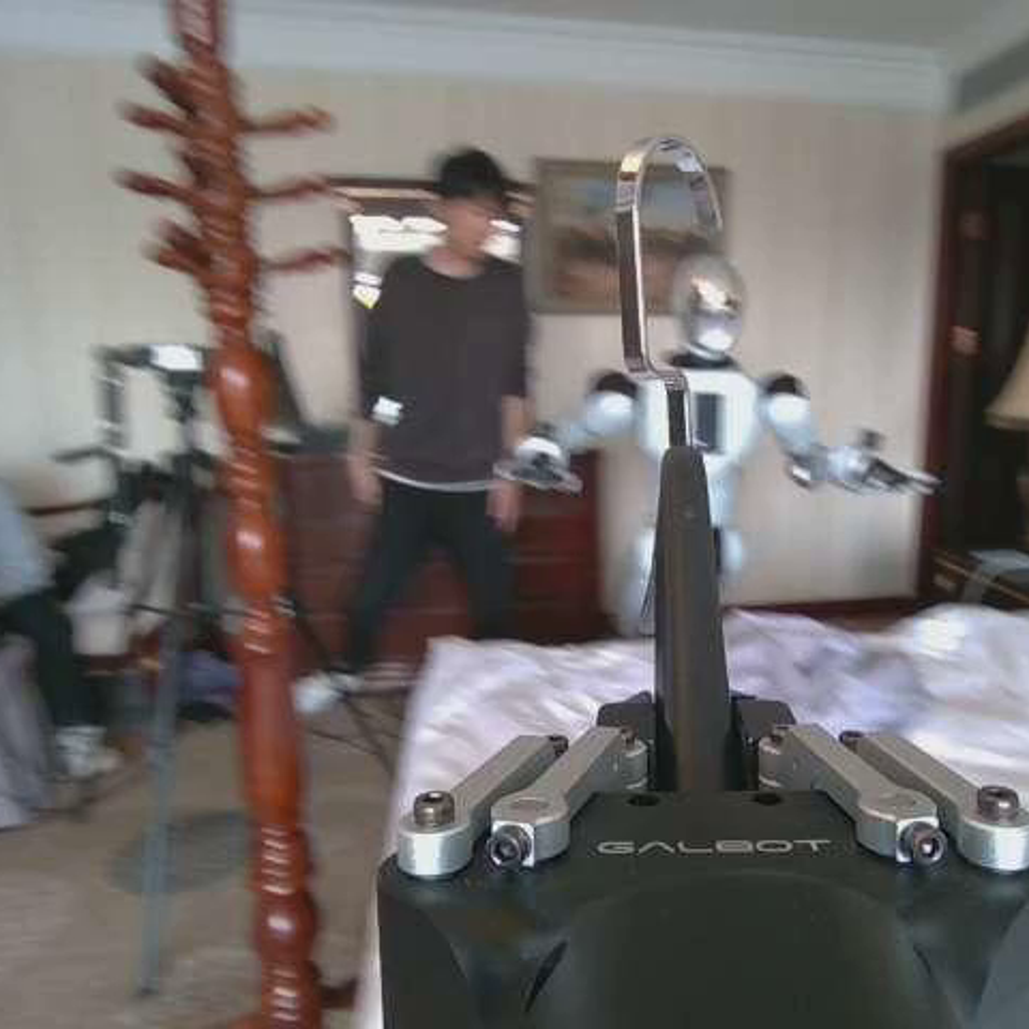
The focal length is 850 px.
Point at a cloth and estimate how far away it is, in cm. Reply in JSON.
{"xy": [446, 348], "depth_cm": 224.2}
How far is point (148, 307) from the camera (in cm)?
323.1
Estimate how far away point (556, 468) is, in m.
1.811
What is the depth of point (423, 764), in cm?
128.1
